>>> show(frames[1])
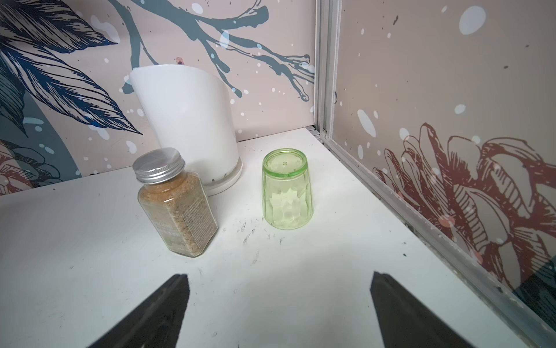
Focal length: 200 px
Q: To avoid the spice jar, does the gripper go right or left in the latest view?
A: right
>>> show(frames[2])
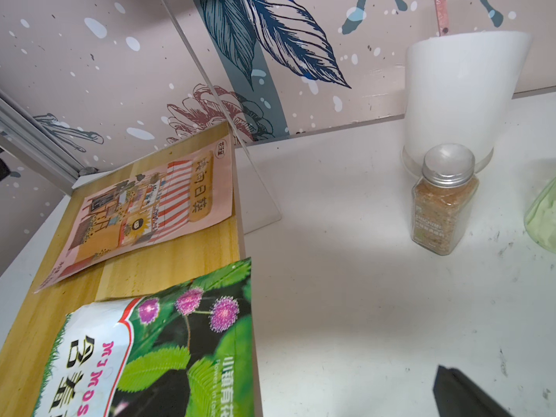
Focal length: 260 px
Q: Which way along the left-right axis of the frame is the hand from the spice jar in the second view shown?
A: left
